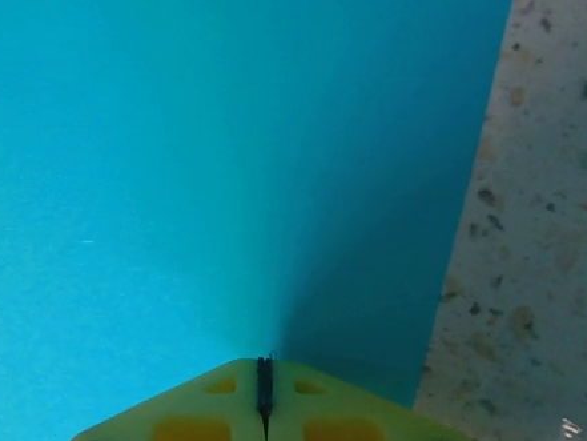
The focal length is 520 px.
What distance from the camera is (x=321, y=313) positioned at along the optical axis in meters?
0.091

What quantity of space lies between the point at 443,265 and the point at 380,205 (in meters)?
0.013

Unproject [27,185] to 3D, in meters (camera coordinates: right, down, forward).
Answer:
(-0.052, -0.007, 0.098)

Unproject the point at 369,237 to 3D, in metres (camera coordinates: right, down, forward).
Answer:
(0.012, 0.003, 0.083)

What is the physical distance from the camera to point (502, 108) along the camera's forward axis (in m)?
0.070

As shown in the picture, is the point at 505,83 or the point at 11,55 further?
the point at 11,55

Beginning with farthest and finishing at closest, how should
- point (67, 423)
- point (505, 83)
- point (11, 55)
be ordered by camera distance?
point (67, 423)
point (11, 55)
point (505, 83)

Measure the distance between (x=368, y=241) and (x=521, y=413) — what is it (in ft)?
0.114

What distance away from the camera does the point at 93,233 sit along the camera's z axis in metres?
0.098

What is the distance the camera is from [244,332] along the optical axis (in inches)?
3.83

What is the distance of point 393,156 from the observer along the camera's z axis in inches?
3.06

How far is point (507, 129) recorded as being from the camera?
0.071m

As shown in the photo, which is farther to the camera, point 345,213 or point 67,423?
point 67,423

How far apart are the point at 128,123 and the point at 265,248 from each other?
1.27 inches

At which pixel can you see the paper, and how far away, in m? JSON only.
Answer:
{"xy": [165, 109], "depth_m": 0.086}

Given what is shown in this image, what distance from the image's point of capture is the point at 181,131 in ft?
0.285

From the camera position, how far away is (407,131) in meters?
0.076

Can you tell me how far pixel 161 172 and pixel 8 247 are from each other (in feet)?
0.133
